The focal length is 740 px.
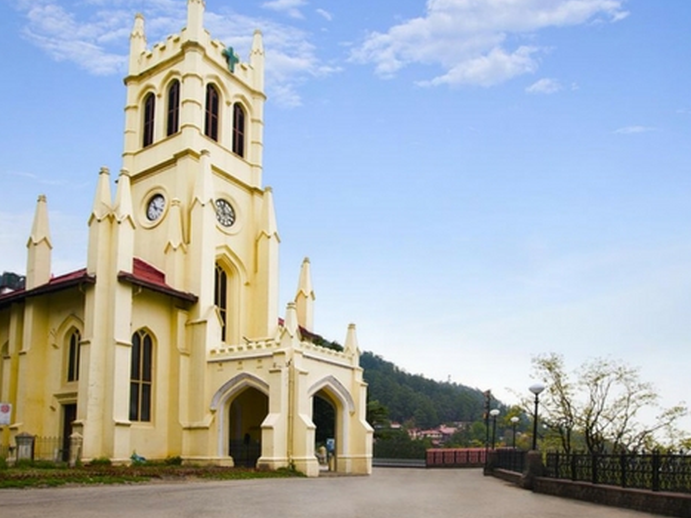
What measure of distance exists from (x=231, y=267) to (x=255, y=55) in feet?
42.8

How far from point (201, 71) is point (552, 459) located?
24000 mm

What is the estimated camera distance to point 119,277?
88.2ft

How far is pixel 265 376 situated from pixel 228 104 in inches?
612

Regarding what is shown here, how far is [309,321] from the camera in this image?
38154 mm

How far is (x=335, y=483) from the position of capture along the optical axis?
2274 cm

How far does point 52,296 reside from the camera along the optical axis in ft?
96.9

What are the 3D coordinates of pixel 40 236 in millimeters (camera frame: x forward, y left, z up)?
(31293, 13217, 993)

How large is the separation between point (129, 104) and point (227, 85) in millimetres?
5162

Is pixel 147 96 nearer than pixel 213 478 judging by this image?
No

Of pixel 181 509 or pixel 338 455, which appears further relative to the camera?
pixel 338 455

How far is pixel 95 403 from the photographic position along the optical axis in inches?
1032

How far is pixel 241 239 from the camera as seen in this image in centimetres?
3552

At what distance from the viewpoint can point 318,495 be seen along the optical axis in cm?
1681

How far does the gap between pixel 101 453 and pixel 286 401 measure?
685 cm

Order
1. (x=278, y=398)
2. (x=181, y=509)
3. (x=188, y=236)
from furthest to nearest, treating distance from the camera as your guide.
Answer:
(x=188, y=236) → (x=278, y=398) → (x=181, y=509)

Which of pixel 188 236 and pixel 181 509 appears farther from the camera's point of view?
pixel 188 236

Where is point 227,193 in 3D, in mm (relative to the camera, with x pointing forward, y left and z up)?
(35498, 5757, 3202)

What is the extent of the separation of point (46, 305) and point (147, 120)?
11882mm

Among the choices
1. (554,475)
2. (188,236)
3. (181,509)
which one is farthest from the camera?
(188,236)

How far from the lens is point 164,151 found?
34.7 metres

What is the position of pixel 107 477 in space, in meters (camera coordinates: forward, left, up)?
(18.83, 6.15, -5.63)

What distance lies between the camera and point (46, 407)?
28782 mm
